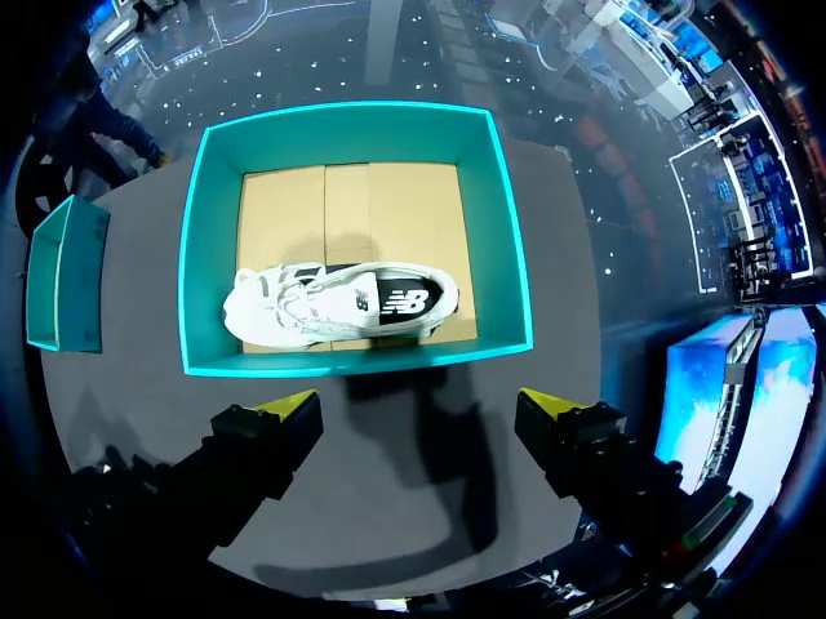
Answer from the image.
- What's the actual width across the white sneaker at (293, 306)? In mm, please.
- ~75mm
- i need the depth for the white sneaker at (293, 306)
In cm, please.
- ~27cm
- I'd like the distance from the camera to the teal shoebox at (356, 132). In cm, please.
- ~31cm
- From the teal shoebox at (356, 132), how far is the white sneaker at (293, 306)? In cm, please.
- ~24cm
